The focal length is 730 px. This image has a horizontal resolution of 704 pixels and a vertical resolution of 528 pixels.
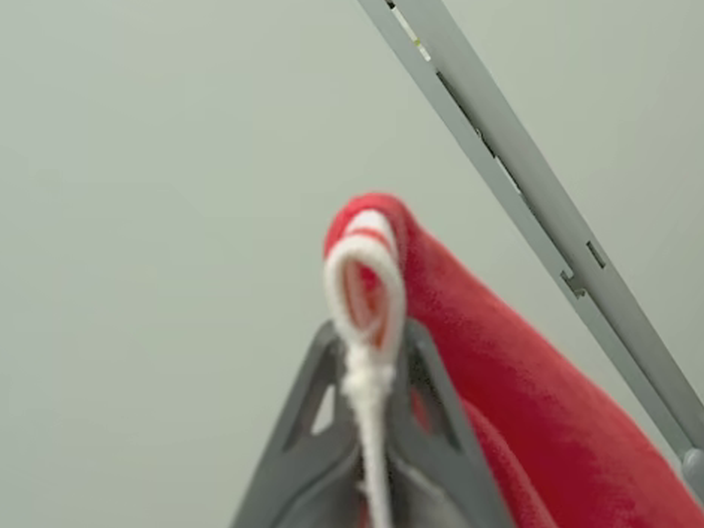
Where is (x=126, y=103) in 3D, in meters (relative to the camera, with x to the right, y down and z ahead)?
(-0.165, -0.117, 0.545)

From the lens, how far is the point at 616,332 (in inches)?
33.19

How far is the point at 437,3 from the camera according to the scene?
74.8 centimetres

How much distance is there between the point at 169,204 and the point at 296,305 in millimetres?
133

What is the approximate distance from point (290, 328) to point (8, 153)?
0.811 ft

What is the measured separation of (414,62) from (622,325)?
1.274 ft

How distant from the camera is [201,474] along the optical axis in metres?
0.559

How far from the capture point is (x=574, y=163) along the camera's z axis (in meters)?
0.830

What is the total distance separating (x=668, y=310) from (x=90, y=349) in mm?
678

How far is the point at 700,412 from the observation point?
34.92 inches

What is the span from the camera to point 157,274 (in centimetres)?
55.3

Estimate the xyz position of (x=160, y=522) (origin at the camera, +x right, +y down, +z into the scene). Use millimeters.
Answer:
(-148, 200, 542)

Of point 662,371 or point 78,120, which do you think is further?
point 662,371

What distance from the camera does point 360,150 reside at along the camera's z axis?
0.672 m

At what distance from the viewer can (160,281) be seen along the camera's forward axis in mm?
555

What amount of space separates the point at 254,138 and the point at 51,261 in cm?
19.0

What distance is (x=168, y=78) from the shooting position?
1.856ft

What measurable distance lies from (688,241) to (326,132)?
1.706ft

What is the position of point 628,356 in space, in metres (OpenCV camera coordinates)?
(0.328, 0.109, 0.849)
